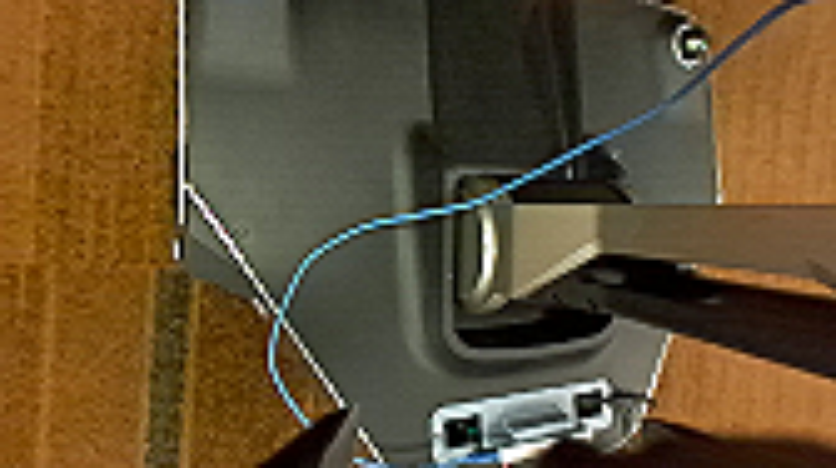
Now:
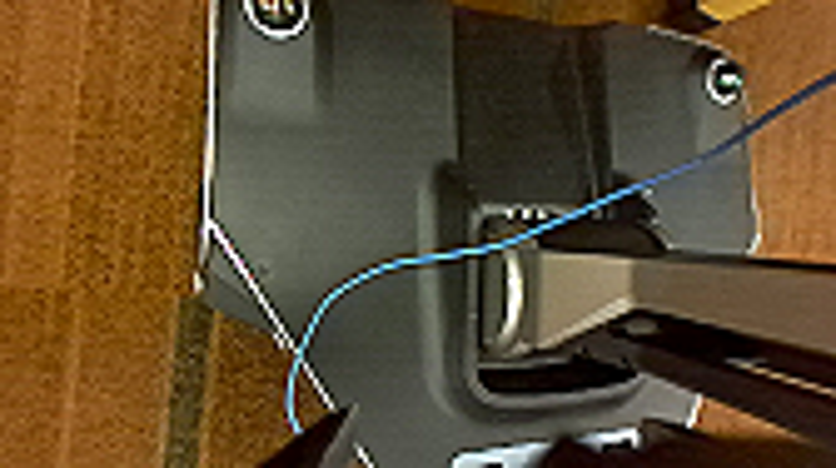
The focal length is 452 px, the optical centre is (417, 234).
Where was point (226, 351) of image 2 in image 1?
[206, 325]
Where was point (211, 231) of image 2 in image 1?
[186, 192]
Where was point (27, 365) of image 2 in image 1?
[2, 342]
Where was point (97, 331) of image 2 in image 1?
[72, 306]
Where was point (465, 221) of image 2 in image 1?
[440, 182]
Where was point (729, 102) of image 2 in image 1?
[693, 66]
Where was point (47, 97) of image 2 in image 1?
[7, 67]
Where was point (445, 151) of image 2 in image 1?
[420, 113]
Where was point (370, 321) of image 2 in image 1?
[350, 280]
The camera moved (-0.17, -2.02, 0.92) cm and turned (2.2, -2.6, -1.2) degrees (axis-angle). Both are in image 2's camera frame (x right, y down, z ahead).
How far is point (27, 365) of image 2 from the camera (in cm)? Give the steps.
Match in image 1: (2, 342)
Lens distortion: small
Without the rotation = (2, 342) rotated by (-2.2, 2.6, 1.2) degrees = (32, 348)
Parallax in y = 348 - 365 = -17 px
Pixels from centre = 348 - 234 = 114 px
Depth = (focal length * move down - pixels from centre * move ahead) / parallax = (452 * (-2.02) - 114 * 0.92) / (-17) = (-913.04 - 104.88) / (-17) = -1017.92 / (-17) = 59.9 cm
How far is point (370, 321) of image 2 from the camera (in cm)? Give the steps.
Match in image 1: (350, 280)
Lens distortion: small
Without the rotation = (350, 280) rotated by (-2.2, 2.6, 1.2) degrees = (369, 296)
Parallax in y = 296 - 321 = -25 px
Pixels from centre = 296 - 234 = 62 px
Depth = (focal length * move down - pixels from centre * move ahead) / parallax = (452 * (-2.02) - 62 * 0.92) / (-25) = (-913.04 - 57.04) / (-25) = -970.08 / (-25) = 38.8 cm
